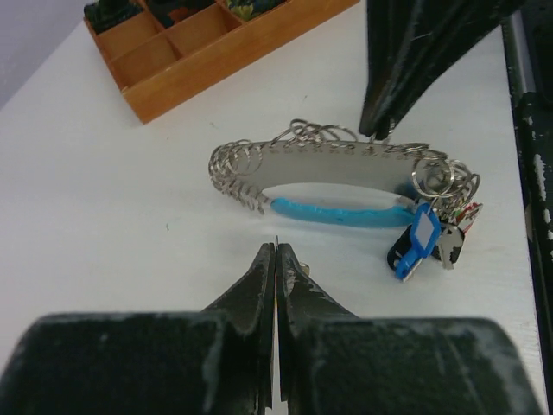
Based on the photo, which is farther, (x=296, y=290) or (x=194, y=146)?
(x=194, y=146)

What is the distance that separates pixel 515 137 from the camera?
0.992ft

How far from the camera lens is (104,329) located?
33mm

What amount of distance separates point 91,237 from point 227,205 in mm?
147

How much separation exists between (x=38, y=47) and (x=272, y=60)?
45.9cm

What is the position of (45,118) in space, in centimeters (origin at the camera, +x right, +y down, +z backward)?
(-34.3, -12.7, -48.3)

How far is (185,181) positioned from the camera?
35.6cm

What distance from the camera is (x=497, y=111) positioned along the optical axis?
319 mm

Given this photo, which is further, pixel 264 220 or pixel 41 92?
pixel 41 92

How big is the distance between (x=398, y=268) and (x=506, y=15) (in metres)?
0.167

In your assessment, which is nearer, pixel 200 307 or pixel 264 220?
pixel 200 307

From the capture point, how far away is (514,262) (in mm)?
242

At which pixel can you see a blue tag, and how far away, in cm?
[422, 235], 20.8 cm

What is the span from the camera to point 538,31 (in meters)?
0.346

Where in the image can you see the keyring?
(337,186)

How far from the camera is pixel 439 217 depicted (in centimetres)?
20.6

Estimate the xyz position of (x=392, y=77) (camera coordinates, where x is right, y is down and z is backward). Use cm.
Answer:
(5.0, -5.8, -15.0)

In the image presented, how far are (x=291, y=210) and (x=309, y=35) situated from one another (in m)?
0.287

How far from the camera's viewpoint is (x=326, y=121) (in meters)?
0.359
